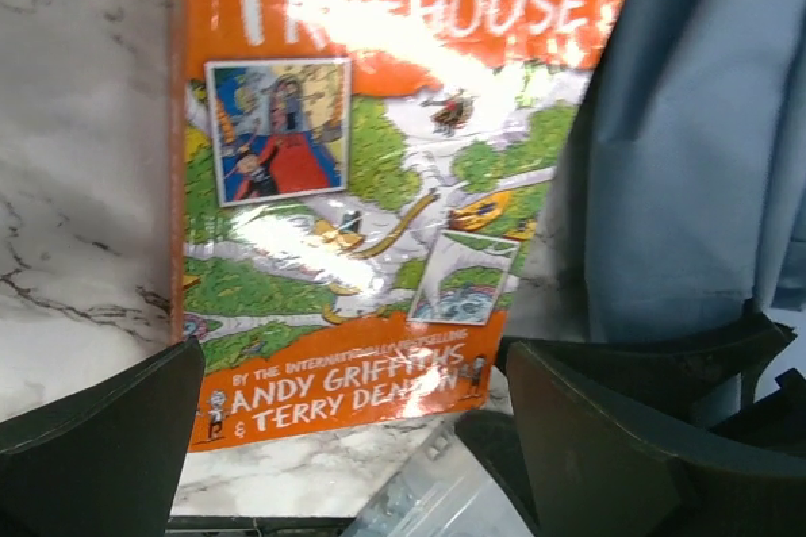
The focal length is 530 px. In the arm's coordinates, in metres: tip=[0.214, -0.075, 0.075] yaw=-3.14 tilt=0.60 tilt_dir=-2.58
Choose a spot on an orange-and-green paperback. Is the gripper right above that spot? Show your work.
Orange-and-green paperback: pixel (346, 226)
Going straight down, the gripper lands at: (303, 294)
Offset right in the picture ≈ 0.016 m
Offset up in the picture ≈ 0.021 m
Picture right, in the arm's axes = (cos(yaw), sin(yaw)) = (cos(-3.14), sin(-3.14)) = (-1.000, -0.002)
Picture up, in the arm's axes = (-sin(yaw), cos(yaw)) = (0.002, -1.000)
Move = offset right × picture right + offset up × picture up = 0.016 × (-1.000, -0.002) + 0.021 × (0.002, -1.000) = (-0.016, -0.021) m
New position = tip + move = (0.214, -0.075) + (-0.016, -0.021) = (0.198, -0.096) m
Distance to move = √((-0.016)² + (-0.021)²) = 0.026 m
Lined up (within 0.02 m)? 0.026 ≥ 0.02, so no
